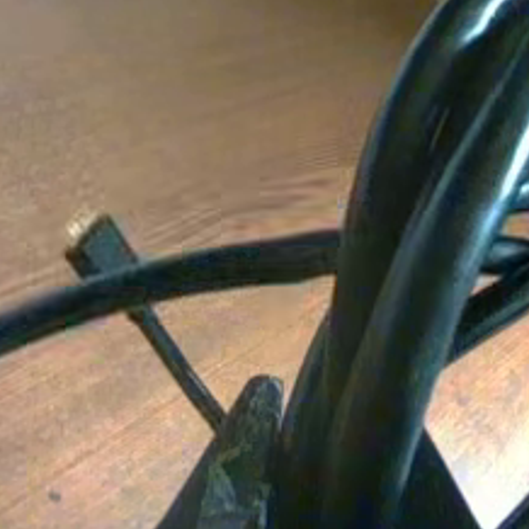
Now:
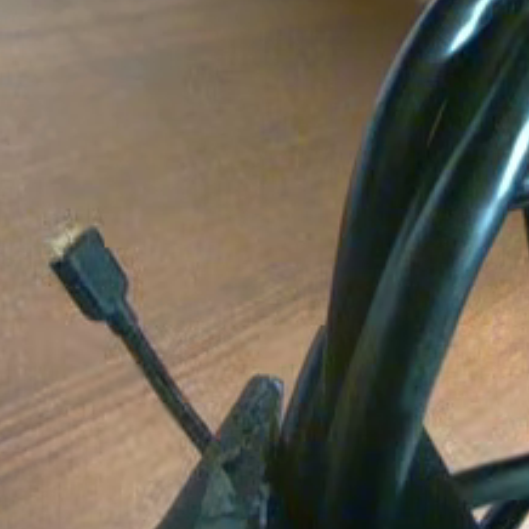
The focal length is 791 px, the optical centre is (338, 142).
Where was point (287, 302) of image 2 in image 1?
[213, 221]
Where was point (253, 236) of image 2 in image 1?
[179, 155]
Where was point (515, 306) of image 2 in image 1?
hidden
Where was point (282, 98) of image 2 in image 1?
[213, 17]
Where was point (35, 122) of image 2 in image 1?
out of view
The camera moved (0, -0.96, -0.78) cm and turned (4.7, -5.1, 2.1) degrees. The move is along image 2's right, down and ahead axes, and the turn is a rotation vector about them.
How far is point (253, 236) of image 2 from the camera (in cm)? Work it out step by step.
In image 1: (179, 155)
Lens distortion: small
Without the rotation = (179, 155) rotated by (-4.7, 5.1, -2.1) degrees = (252, 224)
Parallax in y = 224 - 236 = -12 px
Pixels from centre = 224 - 142 = 82 px
Depth = (focal length · move down - pixels from centre · move ahead) / parallax = (791 · (-0.96) - 82 · (-0.78)) / (-12) = (-759.36 - (-63.96)) / (-12) = -695.4 / (-12) = 57.9 cm
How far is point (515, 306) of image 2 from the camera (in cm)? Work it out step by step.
In image 1: hidden, so can't triangulate
Depth by eye ≈ 62.9 cm
